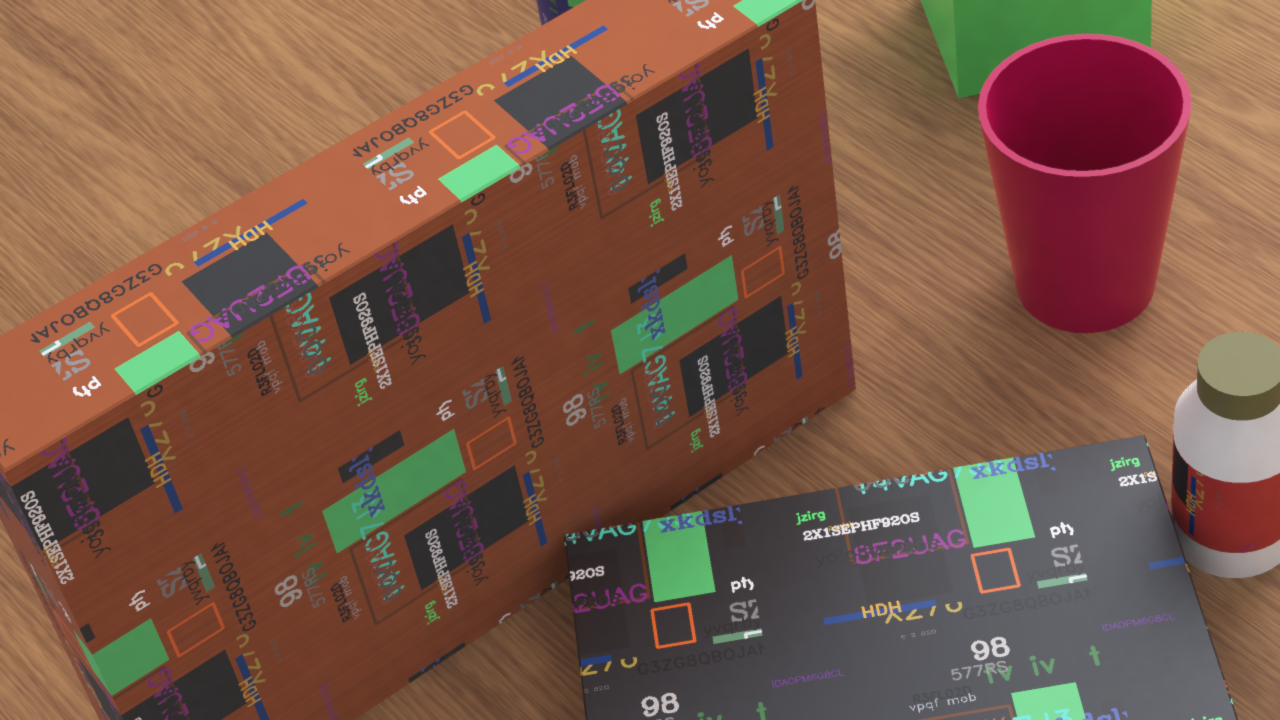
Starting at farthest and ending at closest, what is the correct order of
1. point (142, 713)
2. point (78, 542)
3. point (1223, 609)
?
point (1223, 609) > point (142, 713) > point (78, 542)

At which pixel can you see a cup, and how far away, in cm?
(1094, 217), 99.0 cm

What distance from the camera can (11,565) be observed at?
41.04 inches

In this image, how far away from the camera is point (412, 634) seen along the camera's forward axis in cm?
96.1

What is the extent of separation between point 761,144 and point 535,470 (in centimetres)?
14.4

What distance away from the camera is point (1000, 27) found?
112.5cm

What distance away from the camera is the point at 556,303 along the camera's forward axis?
0.905 m

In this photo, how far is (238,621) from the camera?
35.36 inches

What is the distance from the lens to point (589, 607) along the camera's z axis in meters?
0.955

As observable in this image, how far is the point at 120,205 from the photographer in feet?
3.866

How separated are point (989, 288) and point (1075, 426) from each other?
0.082m

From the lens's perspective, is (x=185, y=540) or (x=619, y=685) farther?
(x=619, y=685)

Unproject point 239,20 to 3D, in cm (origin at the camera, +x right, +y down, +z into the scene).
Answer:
(-19.2, -16.3, 125.6)

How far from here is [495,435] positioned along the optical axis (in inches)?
36.44

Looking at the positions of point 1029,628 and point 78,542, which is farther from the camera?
point 1029,628

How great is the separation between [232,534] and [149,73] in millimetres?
426

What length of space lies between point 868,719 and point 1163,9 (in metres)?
0.420

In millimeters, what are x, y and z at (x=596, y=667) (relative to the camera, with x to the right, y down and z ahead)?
(-16, 110, 937)
